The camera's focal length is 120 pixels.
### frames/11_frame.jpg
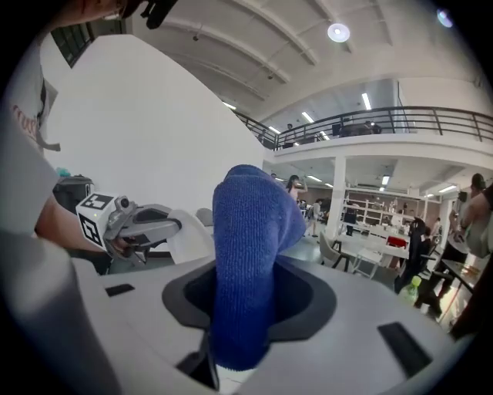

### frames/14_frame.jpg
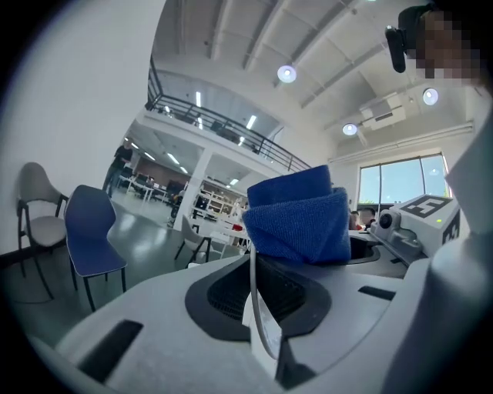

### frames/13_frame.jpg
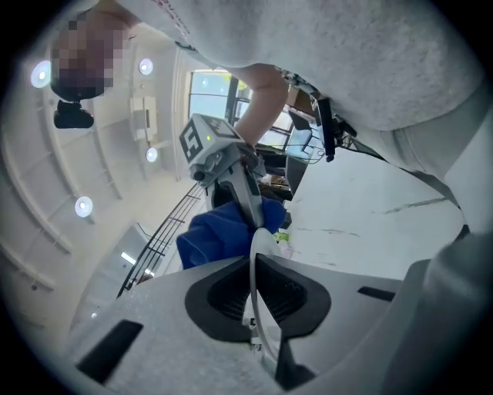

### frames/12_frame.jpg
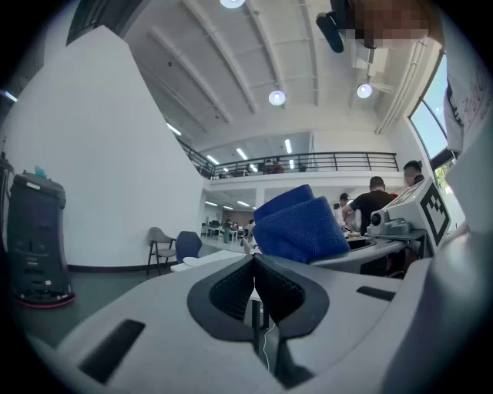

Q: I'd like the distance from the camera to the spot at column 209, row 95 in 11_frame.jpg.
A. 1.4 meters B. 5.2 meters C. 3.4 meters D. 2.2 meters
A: A
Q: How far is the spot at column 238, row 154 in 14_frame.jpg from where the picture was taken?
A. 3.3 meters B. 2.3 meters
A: A
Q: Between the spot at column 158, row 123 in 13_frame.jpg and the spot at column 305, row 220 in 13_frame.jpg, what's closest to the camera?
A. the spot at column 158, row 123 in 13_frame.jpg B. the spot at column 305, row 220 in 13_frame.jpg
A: B
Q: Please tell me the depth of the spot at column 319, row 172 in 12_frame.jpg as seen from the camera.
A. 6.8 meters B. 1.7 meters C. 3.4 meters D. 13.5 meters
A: C
